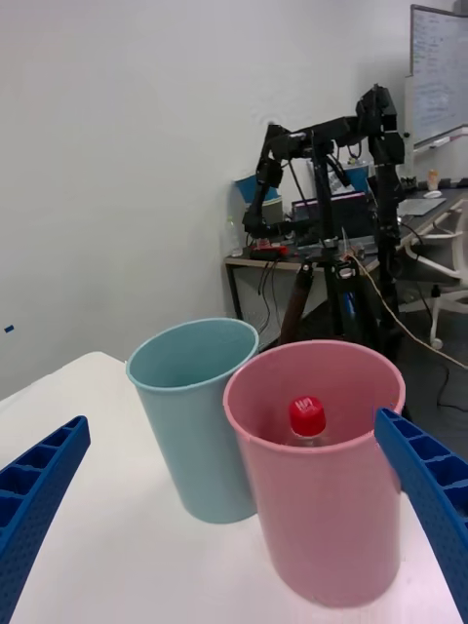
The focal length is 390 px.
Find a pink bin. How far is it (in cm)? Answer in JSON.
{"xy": [322, 468], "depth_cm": 29.2}
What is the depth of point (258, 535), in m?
0.469
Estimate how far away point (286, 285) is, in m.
2.402
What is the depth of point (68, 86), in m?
1.343
